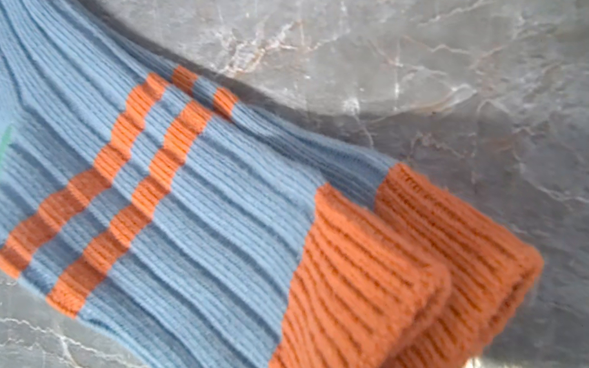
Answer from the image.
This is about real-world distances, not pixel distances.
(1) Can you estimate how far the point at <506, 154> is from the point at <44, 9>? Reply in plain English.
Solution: It's about 172 millimetres.
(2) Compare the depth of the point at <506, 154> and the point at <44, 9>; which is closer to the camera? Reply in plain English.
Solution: The point at <506, 154>, it seems.
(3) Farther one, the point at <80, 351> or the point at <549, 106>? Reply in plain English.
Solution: The point at <80, 351> lies farther out.
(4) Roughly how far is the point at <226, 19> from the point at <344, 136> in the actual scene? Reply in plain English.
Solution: It's about 56 millimetres.
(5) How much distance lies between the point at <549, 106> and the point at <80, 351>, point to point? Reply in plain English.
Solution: Around 200 millimetres.
